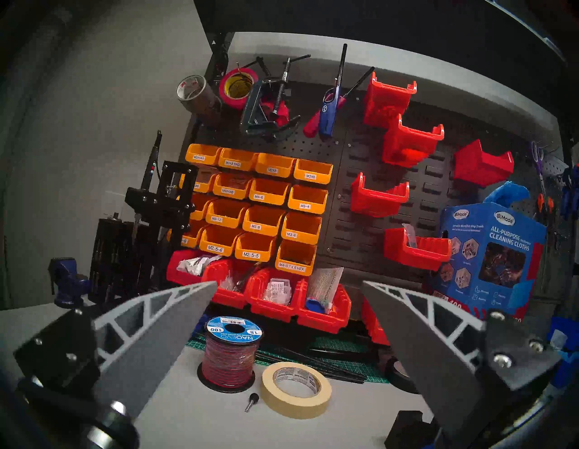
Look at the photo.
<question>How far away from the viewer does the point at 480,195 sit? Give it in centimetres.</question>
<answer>The camera is 56.0 cm from the point at 480,195.</answer>
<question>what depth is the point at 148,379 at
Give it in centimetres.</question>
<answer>Close to 6.3 cm.</answer>
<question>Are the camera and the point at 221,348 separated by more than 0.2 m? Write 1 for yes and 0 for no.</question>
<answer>1</answer>
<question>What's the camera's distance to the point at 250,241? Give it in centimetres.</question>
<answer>About 57.4 cm.</answer>
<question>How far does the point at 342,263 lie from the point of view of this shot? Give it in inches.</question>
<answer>Roughly 23.5 in from the viewpoint.</answer>
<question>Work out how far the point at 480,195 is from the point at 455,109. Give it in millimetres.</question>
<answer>roughly 365 mm</answer>
